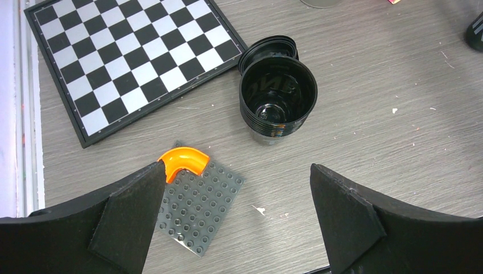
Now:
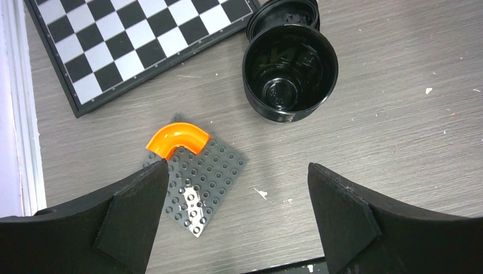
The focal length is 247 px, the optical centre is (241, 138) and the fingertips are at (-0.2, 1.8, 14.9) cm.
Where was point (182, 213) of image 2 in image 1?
[185, 233]
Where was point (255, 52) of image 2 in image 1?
[248, 79]
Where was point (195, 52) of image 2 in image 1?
[193, 87]
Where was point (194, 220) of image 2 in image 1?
[197, 240]
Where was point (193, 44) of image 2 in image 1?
[192, 80]
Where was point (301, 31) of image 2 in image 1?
[285, 61]
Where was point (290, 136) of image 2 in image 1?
[281, 156]
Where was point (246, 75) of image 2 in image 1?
[242, 96]
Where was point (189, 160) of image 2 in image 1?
[190, 181]
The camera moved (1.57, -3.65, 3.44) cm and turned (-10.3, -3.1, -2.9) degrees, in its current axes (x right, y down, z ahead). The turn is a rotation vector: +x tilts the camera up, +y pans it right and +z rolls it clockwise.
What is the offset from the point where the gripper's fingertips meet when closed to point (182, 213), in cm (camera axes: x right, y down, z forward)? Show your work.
Same point in image 1: (185, 233)
Lens distortion: small
Corrected for the turn = (185, 233) rotated by (10.3, 3.1, 2.9) degrees = (198, 182)
Shift in y = 182 - 213 = -31 px
Pixels from centre = 182 - 138 = 44 px
Depth = (focal length × move down - pixels from centre × move ahead) / shift = (247 × (-3.65) - 44 × 3.44) / (-31) = (-901.55 - 151.36) / (-31) = -1052.91 / (-31) = 34.0 cm
Right of the camera = (x - centre x) × depth / focal length = (182 - 241) × 34.0 / 247 = -8.1 cm
Down from the camera = (y - centre y) × depth / focal length = (213 - 138) × 34.0 / 247 = 10.3 cm
Offset = (right, down, depth) - fingertips = (-8.1, 10.3, 34.0) - (-0.2, 1.8, 14.9) = (-7.9, 8.5, 19.1) cm
If I closed now, would that point be between the fingertips? no
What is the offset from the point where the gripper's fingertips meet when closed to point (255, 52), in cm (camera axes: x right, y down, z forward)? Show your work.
Same point in image 1: (248, 79)
Lens distortion: small
Corrected for the turn = (248, 79) rotated by (10.3, 3.1, 2.9) degrees = (267, 30)
Shift in y = 30 - 52 = -22 px
Pixels from centre = 30 - 138 = -108 px
Depth = (focal length × move down - pixels from centre × move ahead) / shift = (247 × (-3.65) - (-108) × 3.44) / (-22) = (-901.55 - (-371.52)) / (-22) = -530.03 / (-22) = 24.1 cm
Right of the camera = (x - centre x) × depth / focal length = (255 - 241) × 24.1 / 247 = 1.4 cm
Down from the camera = (y - centre y) × depth / focal length = (52 - 138) × 24.1 / 247 = -8.4 cm
Offset = (right, down, depth) - fingertips = (1.4, -8.4, 24.1) - (-0.2, 1.8, 14.9) = (1.6, -10.2, 9.2) cm
If I closed now, would that point be between the fingertips? no
